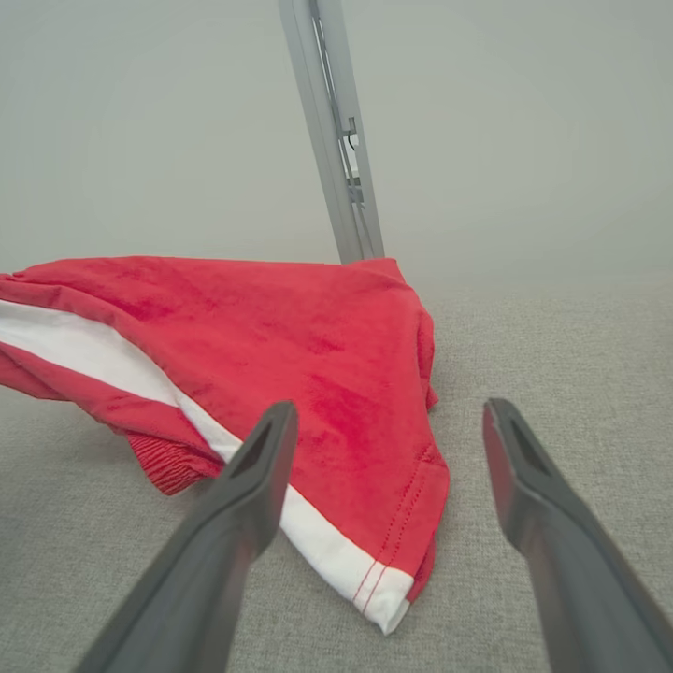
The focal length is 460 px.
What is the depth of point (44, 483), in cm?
27.1
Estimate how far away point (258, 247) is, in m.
0.742
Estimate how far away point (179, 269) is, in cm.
27.7
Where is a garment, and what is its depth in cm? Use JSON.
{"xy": [174, 342], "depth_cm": 24.7}
